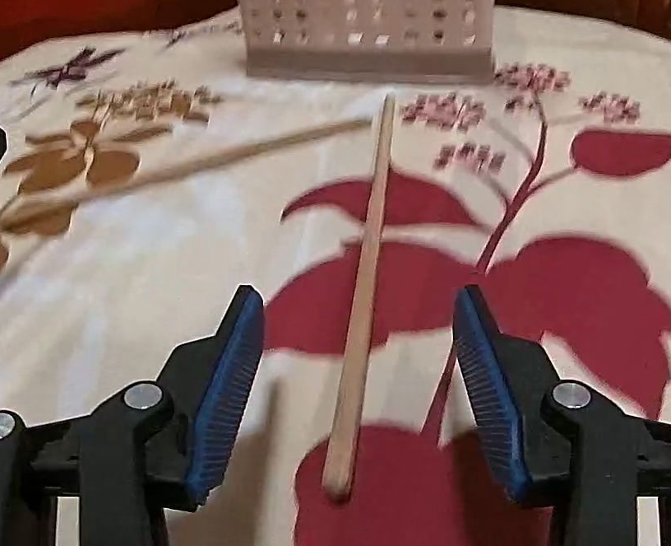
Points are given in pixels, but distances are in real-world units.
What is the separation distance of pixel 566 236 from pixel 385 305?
3.21 inches

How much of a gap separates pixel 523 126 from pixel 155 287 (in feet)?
0.699

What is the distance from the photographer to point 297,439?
0.142m

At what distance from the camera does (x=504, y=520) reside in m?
0.116

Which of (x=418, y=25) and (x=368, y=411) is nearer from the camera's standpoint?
(x=368, y=411)

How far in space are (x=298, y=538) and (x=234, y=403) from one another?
0.160 feet

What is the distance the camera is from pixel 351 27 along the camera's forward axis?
0.308 m

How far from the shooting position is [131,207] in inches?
9.36

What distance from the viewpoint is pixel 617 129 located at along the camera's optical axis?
0.254m

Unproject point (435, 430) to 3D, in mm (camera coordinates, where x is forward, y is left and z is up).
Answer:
(140, -28, -46)

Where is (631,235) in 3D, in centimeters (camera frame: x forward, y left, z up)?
(18.7, -12.4, 1.1)

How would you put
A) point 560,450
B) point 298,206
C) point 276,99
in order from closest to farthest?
point 560,450 < point 298,206 < point 276,99

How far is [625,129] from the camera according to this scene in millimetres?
255

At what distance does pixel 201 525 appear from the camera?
12.2cm

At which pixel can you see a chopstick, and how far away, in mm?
[360,301], 174 mm

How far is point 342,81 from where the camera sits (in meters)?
0.334

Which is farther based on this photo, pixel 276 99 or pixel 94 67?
pixel 94 67
